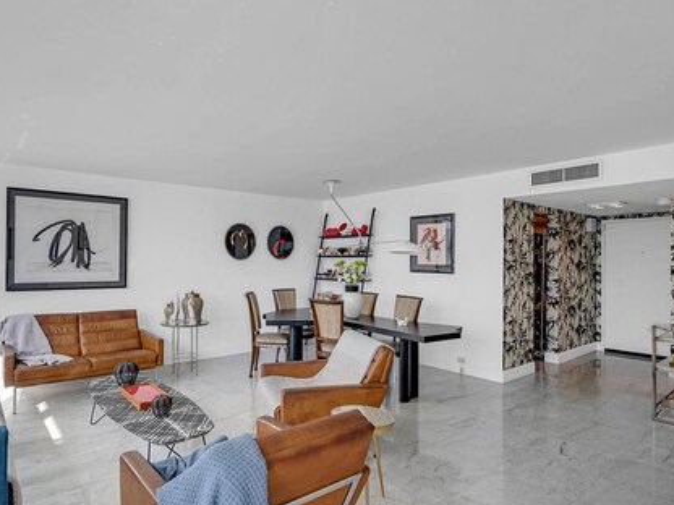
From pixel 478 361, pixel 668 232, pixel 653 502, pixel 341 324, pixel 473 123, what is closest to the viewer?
pixel 653 502

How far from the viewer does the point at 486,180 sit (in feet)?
18.7

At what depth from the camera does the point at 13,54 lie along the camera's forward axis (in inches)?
81.0

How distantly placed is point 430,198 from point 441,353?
6.85 feet

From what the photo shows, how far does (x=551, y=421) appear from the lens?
166 inches

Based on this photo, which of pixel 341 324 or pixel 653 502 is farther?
pixel 341 324

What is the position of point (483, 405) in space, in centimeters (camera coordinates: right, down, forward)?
(140, 152, 460)

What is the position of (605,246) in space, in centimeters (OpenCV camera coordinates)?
(411, -7, 774)

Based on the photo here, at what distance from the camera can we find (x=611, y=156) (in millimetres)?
4725

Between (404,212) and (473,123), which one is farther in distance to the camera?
(404,212)

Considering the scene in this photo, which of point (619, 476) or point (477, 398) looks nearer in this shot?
point (619, 476)

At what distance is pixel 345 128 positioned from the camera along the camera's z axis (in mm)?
3608

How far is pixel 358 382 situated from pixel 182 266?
355 cm

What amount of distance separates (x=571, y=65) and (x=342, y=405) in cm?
239

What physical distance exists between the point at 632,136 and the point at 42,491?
16.8 ft

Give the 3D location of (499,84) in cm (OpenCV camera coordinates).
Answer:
(93, -99, 285)

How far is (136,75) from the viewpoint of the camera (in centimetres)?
242

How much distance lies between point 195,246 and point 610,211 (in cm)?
590

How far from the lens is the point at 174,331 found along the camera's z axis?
5567mm

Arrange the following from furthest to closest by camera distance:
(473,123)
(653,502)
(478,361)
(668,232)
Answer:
(668,232) > (478,361) > (473,123) > (653,502)

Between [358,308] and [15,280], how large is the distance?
3.92m

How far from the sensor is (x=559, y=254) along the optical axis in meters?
6.86

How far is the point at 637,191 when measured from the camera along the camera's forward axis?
5157 millimetres
